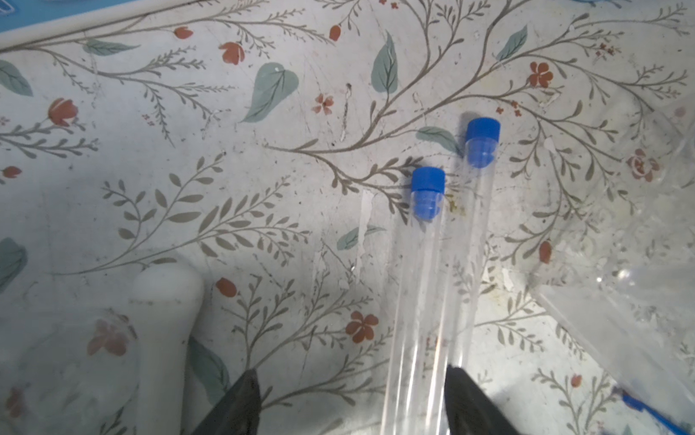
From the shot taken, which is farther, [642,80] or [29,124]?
[642,80]

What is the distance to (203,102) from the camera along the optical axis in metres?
0.137

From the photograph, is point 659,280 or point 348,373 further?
point 659,280

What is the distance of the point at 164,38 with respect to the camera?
0.139 metres

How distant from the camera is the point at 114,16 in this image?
13.0 centimetres

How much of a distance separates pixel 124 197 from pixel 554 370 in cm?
21.5

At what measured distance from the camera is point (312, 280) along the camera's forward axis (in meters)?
0.131

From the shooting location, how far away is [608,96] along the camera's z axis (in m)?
0.166

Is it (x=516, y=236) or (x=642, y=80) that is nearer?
(x=516, y=236)

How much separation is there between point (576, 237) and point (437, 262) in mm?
80

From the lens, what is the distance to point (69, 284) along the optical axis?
120 mm

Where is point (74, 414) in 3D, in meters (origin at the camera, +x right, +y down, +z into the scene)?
(-0.107, 0.072, 0.113)

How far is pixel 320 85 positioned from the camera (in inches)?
5.72

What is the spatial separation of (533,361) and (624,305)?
0.057m

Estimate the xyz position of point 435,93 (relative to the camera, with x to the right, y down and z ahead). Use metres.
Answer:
(0.047, -0.061, 0.152)

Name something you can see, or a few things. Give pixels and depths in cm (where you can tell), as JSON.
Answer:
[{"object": "clear rack", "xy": [659, 275]}, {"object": "white pestle", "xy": [165, 315], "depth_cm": 10.4}]

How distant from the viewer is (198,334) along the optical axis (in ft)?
0.404

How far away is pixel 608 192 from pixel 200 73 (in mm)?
221
